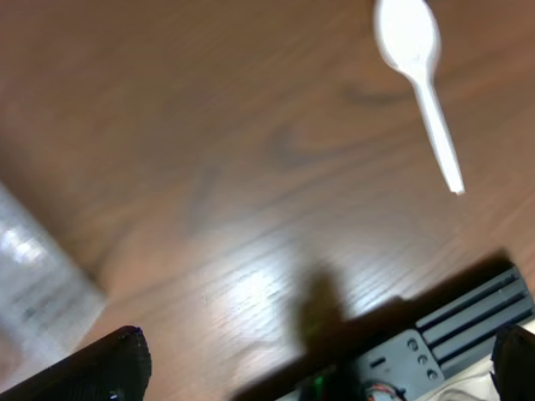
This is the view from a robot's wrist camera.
the spoon seen at <406, 23> from gripper fingertips ... 28.2 cm.
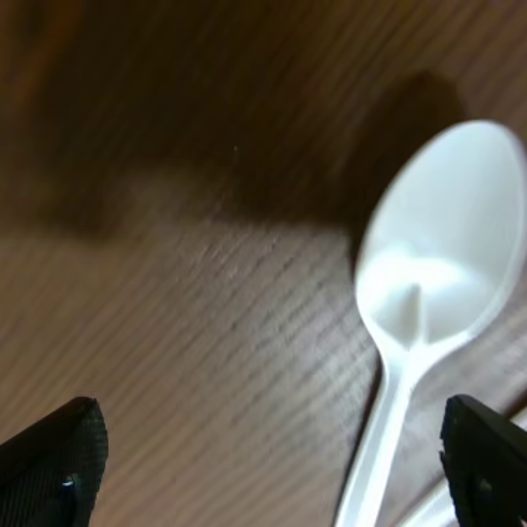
the spoon seen at <447, 239> from gripper fingertips ... 6.8 cm.
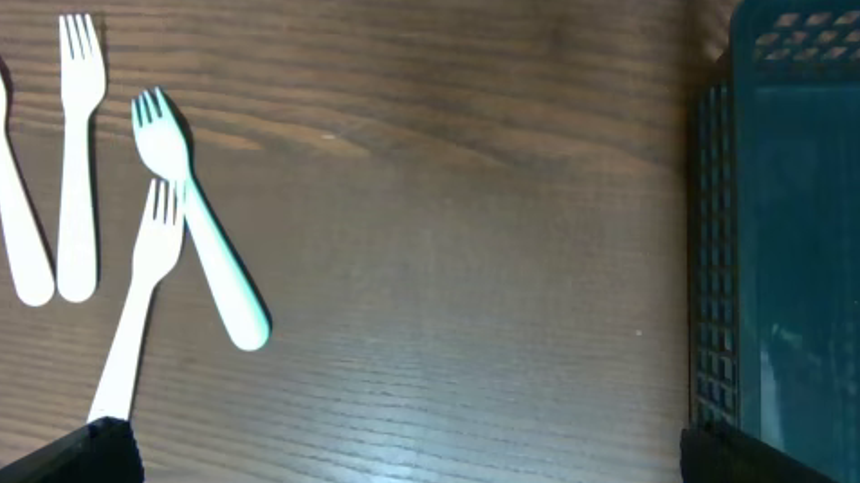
the fork seen at <83, 69> from gripper fingertips ... 33.7 cm.
